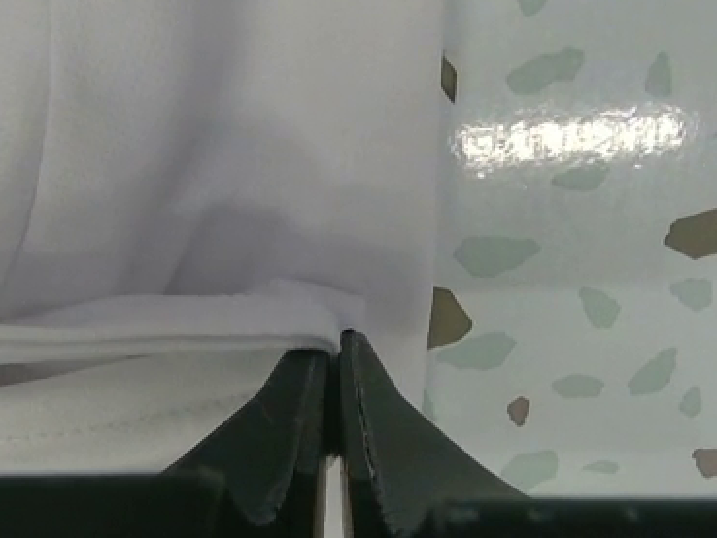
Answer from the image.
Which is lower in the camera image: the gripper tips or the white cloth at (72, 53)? the gripper tips
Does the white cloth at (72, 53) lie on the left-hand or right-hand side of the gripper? left
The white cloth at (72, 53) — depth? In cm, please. 13 cm
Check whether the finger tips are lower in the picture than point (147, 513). no
